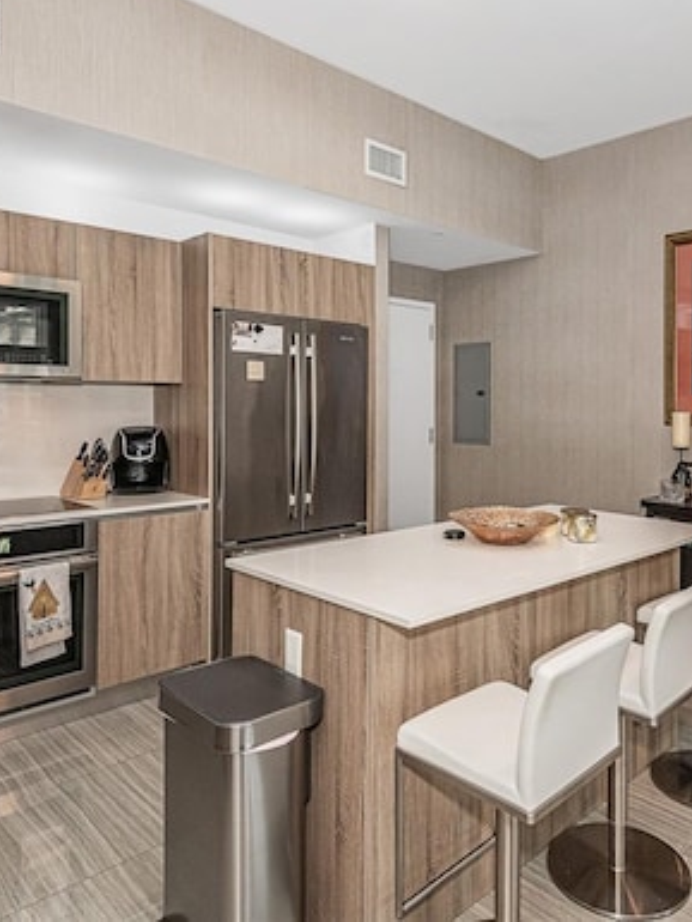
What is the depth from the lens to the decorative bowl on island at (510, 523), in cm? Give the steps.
Edge pixels: (449, 516), (558, 521)
Real span across the view ~ 37.4 cm
Apparent span = sqrt((558 - 449)**2 + (521 - 516)**2) = 109 px
Focal length ~ 700 px
Distance = focal length * real span / apparent span = 700 * 37.4 / 109 = 240.2 cm
